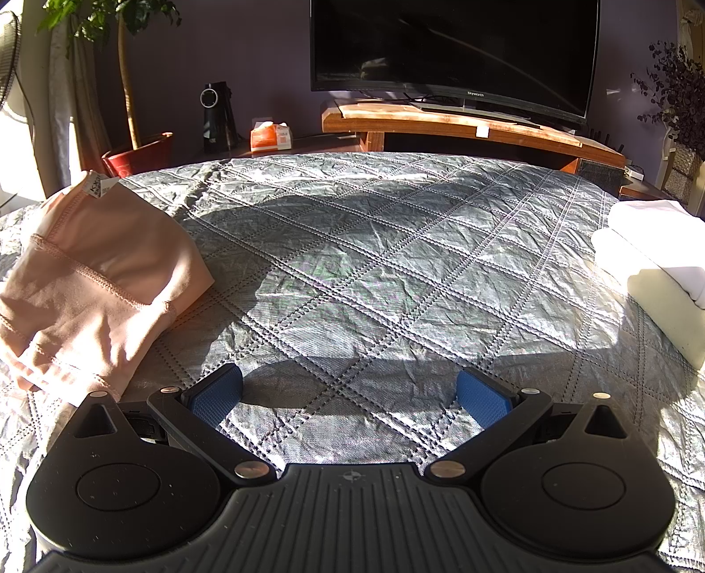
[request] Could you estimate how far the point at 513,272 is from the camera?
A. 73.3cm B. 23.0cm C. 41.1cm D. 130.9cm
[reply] B
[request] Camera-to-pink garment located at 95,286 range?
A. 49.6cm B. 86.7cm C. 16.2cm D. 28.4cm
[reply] C
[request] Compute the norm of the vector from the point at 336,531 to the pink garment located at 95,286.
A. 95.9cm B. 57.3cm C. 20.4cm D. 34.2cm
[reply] C
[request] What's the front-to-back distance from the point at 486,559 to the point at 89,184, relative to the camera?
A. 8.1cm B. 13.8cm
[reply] B
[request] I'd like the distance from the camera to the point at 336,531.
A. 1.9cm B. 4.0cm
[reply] B
